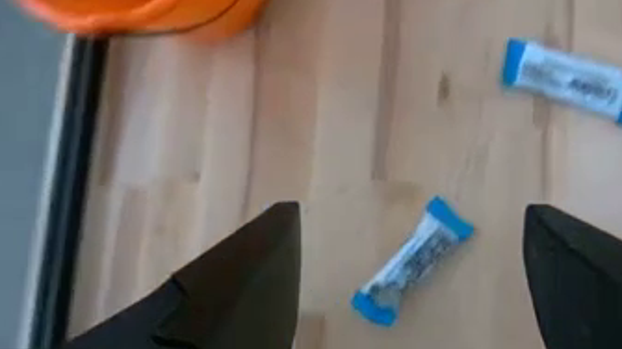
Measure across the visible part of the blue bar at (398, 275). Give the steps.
True size ≈ 9.3 cm
Opposite edges: (362, 318), (455, 211)
Apparent size = √((455 − 362)² + (318 − 211)²) = 142 px
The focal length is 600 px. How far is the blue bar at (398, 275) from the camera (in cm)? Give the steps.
Depth = focal length × true size / apparent size = 600 × 9.3 / 142 = 39.3 cm
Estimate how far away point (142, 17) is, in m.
0.334
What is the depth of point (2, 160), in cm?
150.0
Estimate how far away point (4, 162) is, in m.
1.498
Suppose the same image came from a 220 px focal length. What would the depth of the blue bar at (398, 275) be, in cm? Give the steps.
Depth = focal length × true size / apparent size = 220 × 9.3 / 142 = 14.4 cm
